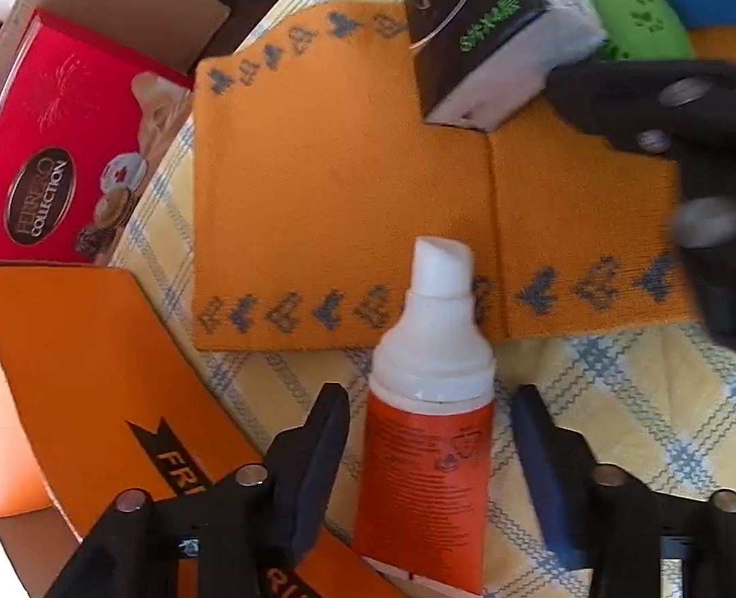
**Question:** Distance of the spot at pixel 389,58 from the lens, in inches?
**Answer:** About 4.8 in.

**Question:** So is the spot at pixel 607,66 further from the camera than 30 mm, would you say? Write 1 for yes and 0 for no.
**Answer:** 1

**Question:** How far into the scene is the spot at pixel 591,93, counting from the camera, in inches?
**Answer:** About 2.8 in.

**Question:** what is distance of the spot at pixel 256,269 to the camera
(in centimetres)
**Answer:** About 14.6 cm.

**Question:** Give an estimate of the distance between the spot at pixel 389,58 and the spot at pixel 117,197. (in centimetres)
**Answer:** About 41.1 cm.

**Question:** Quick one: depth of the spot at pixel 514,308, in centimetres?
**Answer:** About 11.2 cm.

